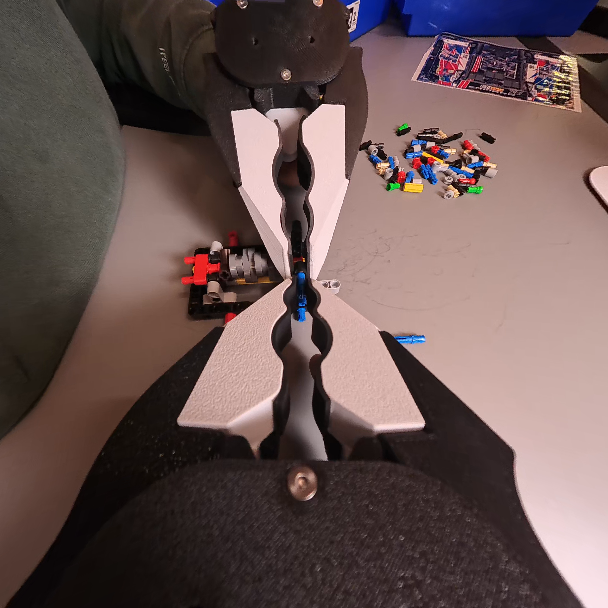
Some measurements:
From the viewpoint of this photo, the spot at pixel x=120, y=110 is 278 millimeters away.
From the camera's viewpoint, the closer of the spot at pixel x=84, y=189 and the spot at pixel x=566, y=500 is the spot at pixel x=566, y=500.
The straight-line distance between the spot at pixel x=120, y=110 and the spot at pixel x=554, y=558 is 486 millimeters.
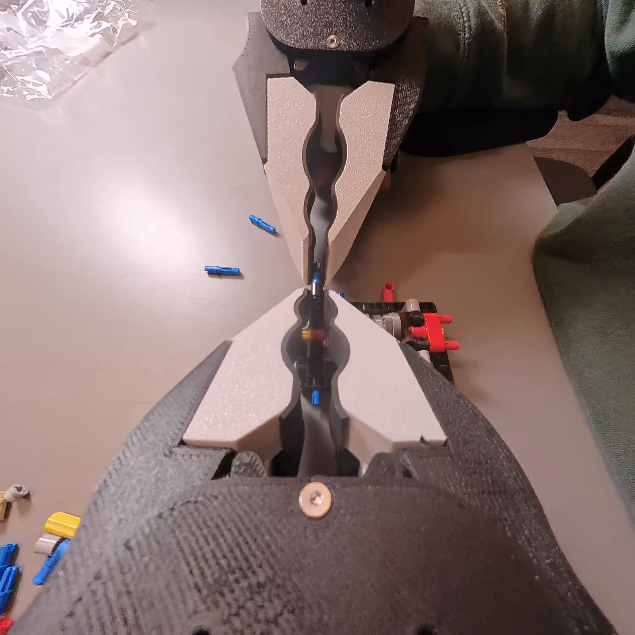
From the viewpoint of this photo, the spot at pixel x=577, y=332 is 162 millimeters away.
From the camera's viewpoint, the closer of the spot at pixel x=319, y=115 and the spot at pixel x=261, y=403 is the spot at pixel x=261, y=403.
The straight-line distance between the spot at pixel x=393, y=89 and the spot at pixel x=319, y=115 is 38 millimeters.
